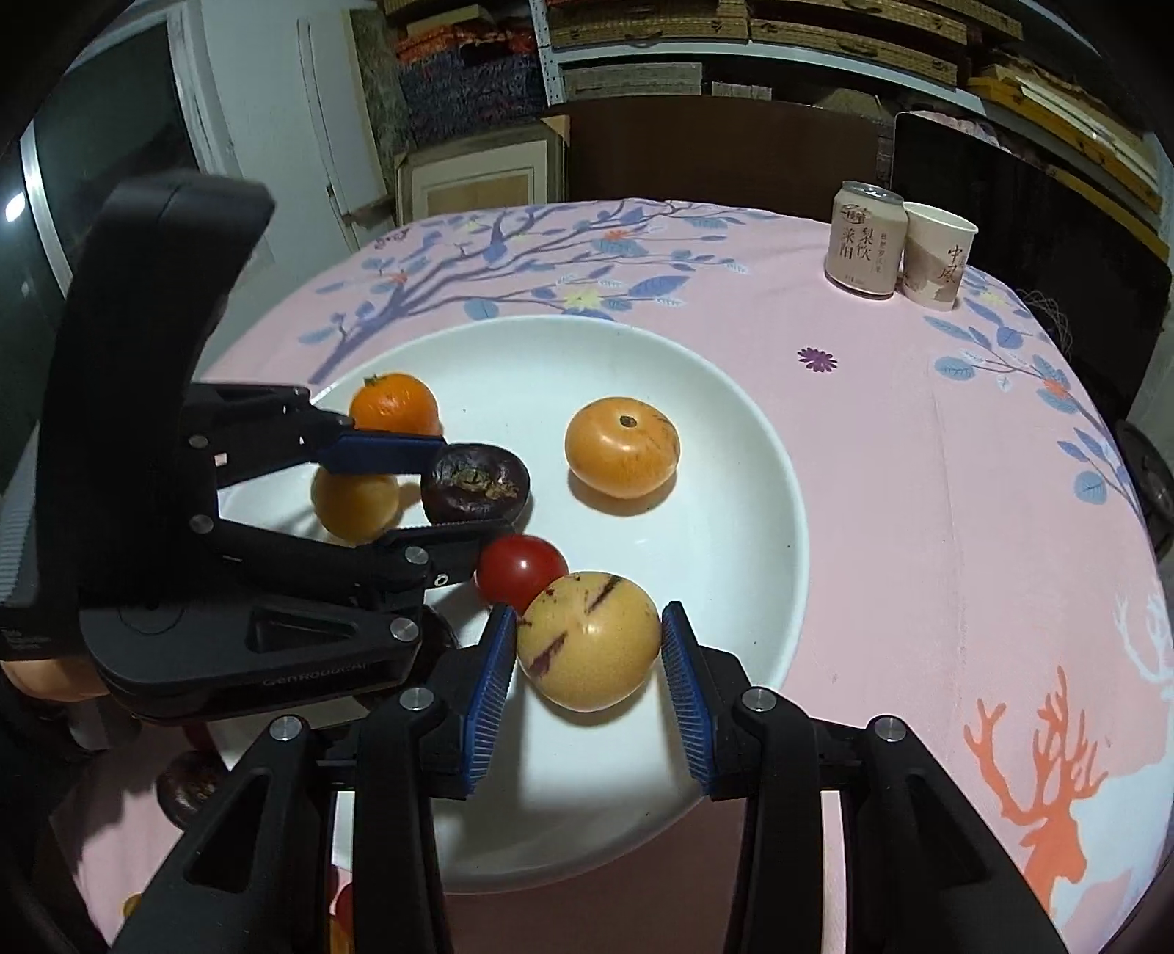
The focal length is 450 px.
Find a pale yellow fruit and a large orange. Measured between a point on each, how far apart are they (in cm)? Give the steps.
Pale yellow fruit: at (588, 634), depth ≈ 11.0 cm
Large orange: at (389, 402), depth ≈ 19.1 cm
Difference in the image plane ≈ 12.1 cm
Depth difference = 19.1 − 11.0 = 8.1 cm
Total distance = √(difference in the image plane² + depth difference²) = √(12.1² + 8.1²) = 14.6 cm
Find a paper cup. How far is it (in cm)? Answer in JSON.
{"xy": [943, 256], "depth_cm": 24.0}
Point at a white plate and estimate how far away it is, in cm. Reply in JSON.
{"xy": [577, 789], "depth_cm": 11.3}
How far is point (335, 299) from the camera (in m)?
0.403
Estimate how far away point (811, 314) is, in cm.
28.0
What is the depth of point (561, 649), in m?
0.110
